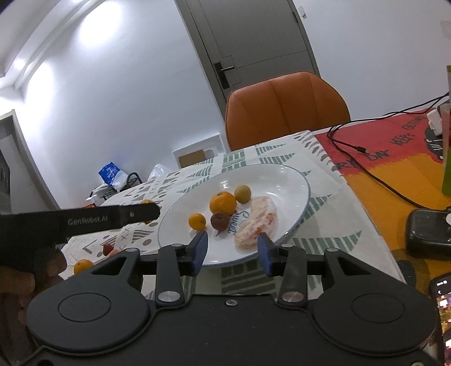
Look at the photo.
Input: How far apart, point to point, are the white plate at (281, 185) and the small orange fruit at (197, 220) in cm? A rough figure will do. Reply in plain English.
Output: The segment joining the white plate and the small orange fruit at (197, 220) has a length of 13 centimeters.
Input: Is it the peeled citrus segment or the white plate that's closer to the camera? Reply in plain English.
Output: Checking the peeled citrus segment against the white plate, the one with less depth is the peeled citrus segment.
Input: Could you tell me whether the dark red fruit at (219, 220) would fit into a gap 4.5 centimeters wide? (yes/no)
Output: yes
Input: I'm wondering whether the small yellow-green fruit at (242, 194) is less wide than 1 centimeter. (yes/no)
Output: no
